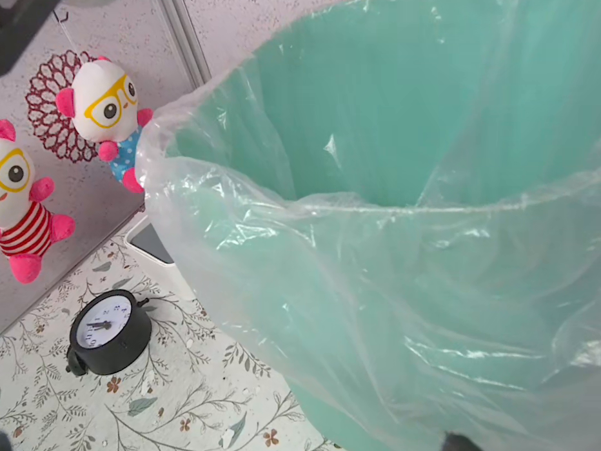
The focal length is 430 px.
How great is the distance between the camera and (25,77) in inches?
23.36

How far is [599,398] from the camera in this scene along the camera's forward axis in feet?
0.551

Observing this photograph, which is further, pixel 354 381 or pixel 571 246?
pixel 354 381

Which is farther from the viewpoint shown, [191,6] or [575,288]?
[191,6]

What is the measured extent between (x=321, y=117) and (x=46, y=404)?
424mm

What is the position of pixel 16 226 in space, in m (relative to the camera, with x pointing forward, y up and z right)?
(0.536, -0.002, -0.390)

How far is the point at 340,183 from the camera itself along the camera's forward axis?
0.382m

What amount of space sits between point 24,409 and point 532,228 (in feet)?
1.769

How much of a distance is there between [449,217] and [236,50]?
0.701m

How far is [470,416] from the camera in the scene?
0.189 m

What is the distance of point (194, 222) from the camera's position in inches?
6.90

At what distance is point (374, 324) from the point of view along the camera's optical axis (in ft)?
0.568

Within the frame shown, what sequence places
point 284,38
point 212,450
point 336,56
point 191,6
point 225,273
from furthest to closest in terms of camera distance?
point 191,6 → point 212,450 → point 336,56 → point 284,38 → point 225,273

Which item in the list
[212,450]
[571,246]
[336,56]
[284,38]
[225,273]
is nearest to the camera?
[571,246]

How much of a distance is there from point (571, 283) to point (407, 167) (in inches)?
9.14

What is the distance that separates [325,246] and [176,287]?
15.59 inches

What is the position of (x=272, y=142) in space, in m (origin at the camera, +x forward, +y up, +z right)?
(0.302, 0.055, -0.022)

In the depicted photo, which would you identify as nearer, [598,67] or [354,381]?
[354,381]

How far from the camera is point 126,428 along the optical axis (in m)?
0.415

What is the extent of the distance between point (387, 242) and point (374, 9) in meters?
0.221

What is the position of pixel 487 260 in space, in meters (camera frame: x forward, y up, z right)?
(0.147, -0.010, 0.056)

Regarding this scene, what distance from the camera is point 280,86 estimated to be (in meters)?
0.317

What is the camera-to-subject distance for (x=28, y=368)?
1.648 feet
